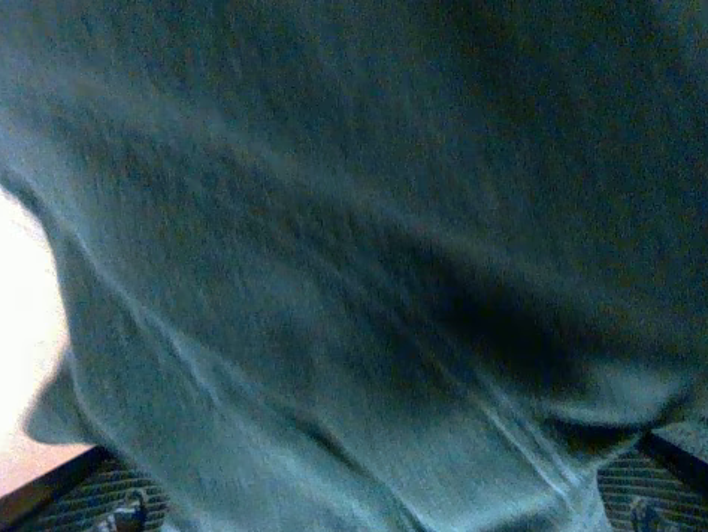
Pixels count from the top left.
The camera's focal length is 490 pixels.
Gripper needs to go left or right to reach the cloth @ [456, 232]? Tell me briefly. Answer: To center on the cloth @ [456, 232], the arm must translate right.
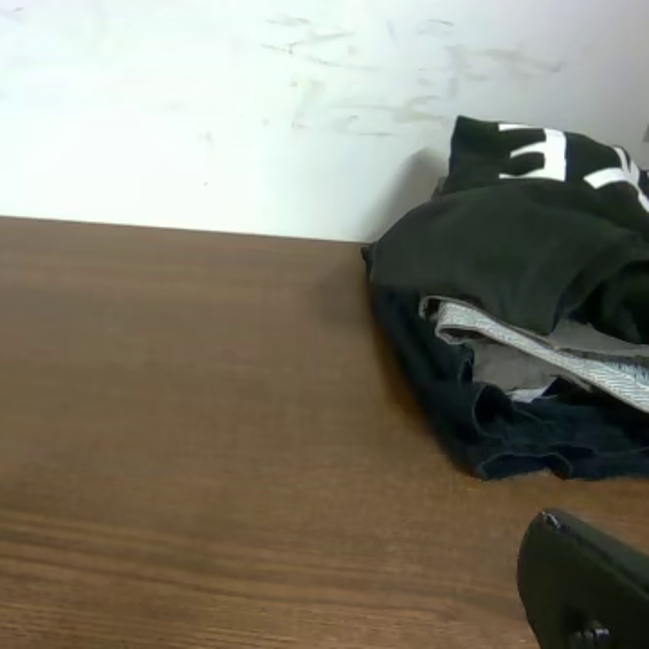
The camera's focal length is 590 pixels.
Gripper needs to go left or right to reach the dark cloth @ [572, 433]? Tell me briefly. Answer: To center on the dark cloth @ [572, 433], the arm must translate right.
